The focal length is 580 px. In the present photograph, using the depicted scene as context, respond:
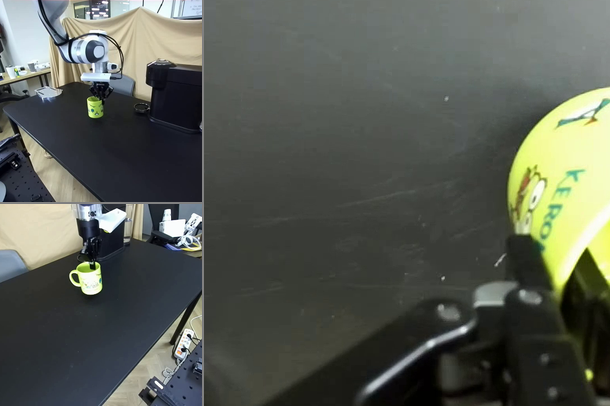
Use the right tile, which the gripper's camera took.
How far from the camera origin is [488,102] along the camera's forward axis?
26.0 centimetres

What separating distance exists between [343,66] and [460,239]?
98mm

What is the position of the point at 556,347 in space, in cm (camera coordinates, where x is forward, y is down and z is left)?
(10.1, 2.6, -2.6)

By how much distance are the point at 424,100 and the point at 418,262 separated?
80 mm

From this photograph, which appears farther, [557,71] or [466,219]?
[466,219]

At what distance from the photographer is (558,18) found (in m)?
0.25

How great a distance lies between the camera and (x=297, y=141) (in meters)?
0.27

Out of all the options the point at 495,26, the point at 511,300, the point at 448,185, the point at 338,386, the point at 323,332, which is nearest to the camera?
the point at 338,386

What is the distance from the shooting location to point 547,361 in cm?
9.6

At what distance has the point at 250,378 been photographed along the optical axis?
0.32m

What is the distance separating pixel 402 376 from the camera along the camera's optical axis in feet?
0.34

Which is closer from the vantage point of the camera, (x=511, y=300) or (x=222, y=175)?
(x=511, y=300)

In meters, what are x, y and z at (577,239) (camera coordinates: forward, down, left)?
(0.144, 0.009, -0.043)

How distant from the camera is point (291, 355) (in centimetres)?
30.9

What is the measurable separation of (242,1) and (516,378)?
21.6 centimetres

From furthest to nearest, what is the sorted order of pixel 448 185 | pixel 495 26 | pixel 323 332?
pixel 323 332, pixel 448 185, pixel 495 26

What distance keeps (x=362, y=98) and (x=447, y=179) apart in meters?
0.06

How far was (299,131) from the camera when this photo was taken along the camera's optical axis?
0.884ft

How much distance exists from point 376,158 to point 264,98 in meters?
0.06

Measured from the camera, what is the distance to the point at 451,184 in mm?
273

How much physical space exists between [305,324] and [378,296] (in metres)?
0.04

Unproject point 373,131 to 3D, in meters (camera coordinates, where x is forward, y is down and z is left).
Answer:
(0.267, -0.033, 0.015)
